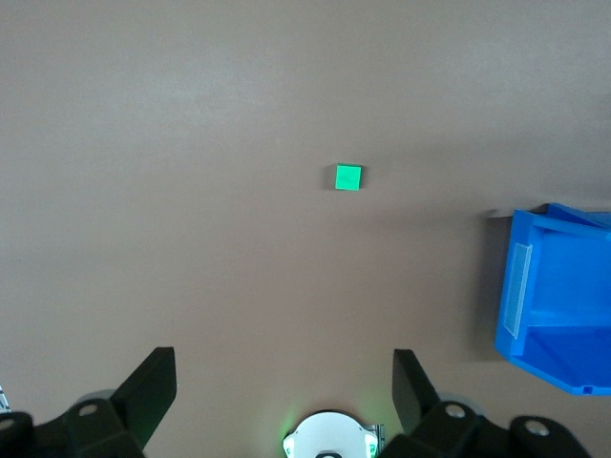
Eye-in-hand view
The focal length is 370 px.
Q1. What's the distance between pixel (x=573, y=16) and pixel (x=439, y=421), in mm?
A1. Estimated: 646 mm.

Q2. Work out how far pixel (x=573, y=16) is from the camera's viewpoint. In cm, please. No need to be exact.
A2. Around 52 cm.

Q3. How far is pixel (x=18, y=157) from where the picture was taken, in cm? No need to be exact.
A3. Roughly 60 cm.

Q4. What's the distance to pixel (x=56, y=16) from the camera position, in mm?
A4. Close to 543 mm.

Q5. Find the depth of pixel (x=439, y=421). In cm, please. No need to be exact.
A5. It's about 10 cm away.

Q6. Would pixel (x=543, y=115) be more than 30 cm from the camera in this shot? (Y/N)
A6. Y.

